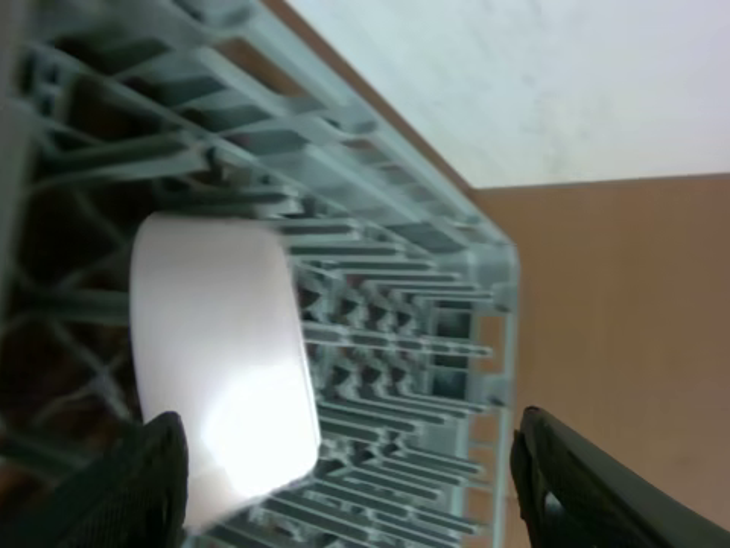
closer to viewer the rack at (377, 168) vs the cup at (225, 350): the cup
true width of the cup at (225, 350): 6 cm
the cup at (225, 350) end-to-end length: 10 cm
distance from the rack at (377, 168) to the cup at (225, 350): 18 cm
